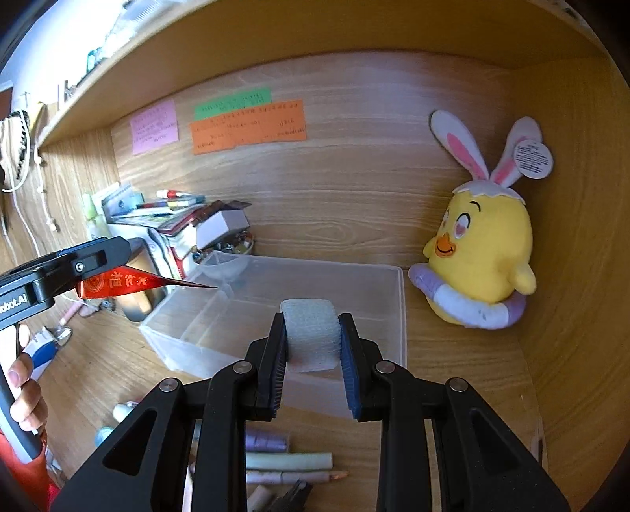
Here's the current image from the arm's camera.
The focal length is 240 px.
Determine whether the pale green tube at pixel (289, 461) is positioned farther from the camera than the table at pixel (465, 355).
(A) No (B) Yes
A
How far from the camera would you say the spot at (306, 181) is?
(A) 3.6 cm (B) 35.5 cm (C) 7.7 cm (D) 16.5 cm
B
Need depth of the yellow plush chick at pixel (482, 260) from the camera.
(A) 6.3 cm (B) 3.5 cm (C) 11.2 cm (D) 20.0 cm
D
Which of the purple tube at pixel (266, 440) and the spot at (369, 363) is at the greater distance from the camera?
(A) the spot at (369, 363) (B) the purple tube at pixel (266, 440)
B
The spot at (399, 204) is how far from the camera?
(A) 33.9 cm (B) 18.6 cm
A
Okay, the spot at (416, 284) versus the spot at (125, 170): which one's closer to the camera?
(A) the spot at (416, 284) (B) the spot at (125, 170)
A
Tell me the distance from the camera to the spot at (248, 117).
(A) 31.6 cm (B) 15.4 cm
A
How far off is the spot at (115, 357) from whoever took this picture?
(A) 13.9 cm (B) 24.9 cm
B
